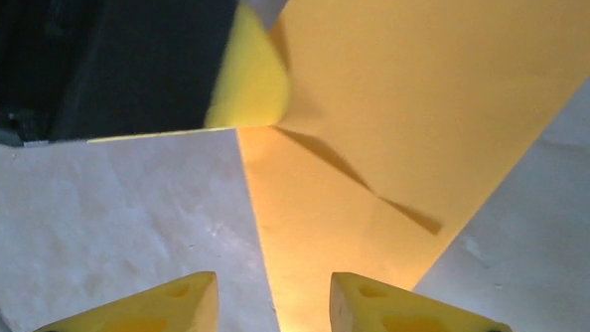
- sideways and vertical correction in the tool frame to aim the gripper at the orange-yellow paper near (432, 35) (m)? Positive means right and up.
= (0.063, 0.045)
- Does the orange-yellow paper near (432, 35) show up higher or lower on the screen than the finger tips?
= Higher.
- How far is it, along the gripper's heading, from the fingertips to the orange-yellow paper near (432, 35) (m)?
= 0.087
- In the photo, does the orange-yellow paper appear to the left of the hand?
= No.
